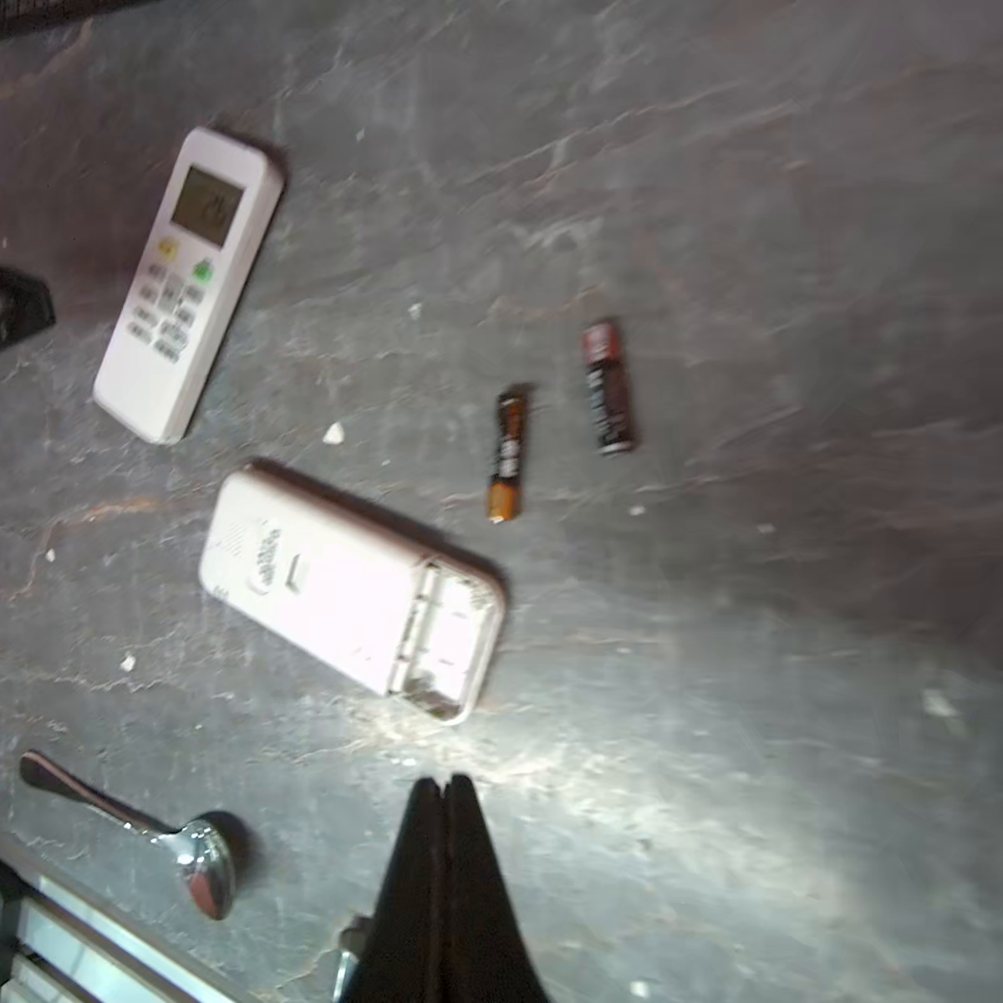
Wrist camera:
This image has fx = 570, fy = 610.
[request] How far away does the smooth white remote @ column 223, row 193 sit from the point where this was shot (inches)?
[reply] 9.9 in from the camera.
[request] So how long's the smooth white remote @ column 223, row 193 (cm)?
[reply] Around 13.1 cm long.
